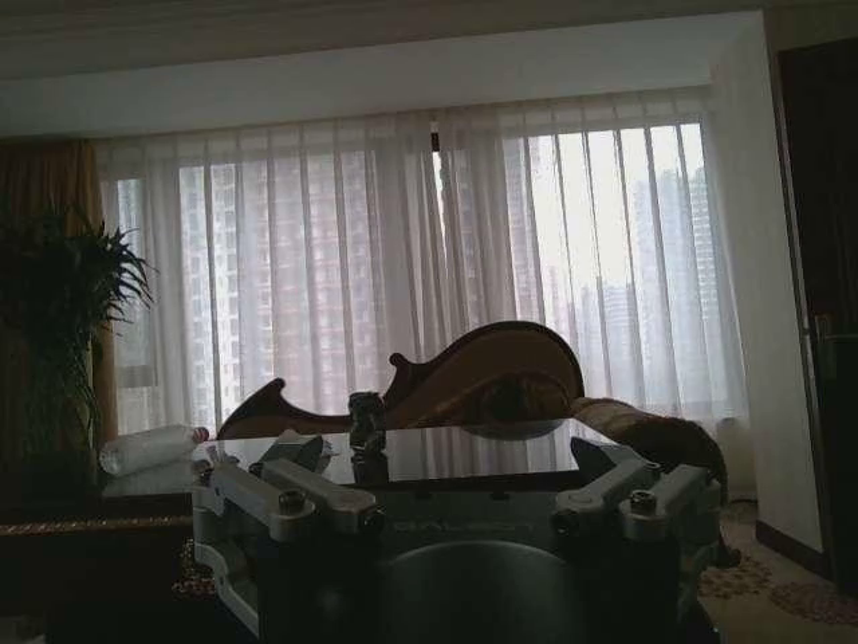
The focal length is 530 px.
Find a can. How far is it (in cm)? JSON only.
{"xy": [365, 417], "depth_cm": 83.4}
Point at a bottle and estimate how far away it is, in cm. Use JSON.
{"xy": [152, 450], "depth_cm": 85.5}
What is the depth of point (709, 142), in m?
2.897
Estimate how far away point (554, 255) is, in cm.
293.2
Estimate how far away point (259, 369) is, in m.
2.943
